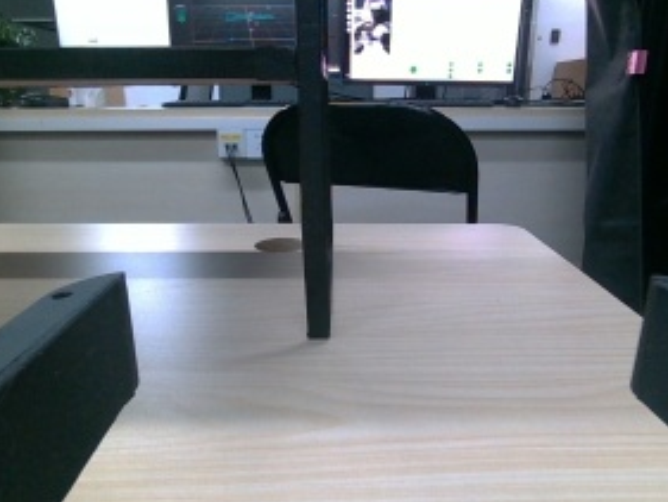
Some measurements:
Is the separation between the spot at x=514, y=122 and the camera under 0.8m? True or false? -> false
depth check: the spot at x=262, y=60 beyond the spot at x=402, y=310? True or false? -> false
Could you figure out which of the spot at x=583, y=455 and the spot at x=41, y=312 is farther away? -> That would be the spot at x=583, y=455.
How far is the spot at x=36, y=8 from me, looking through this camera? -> It's 3.655m away.
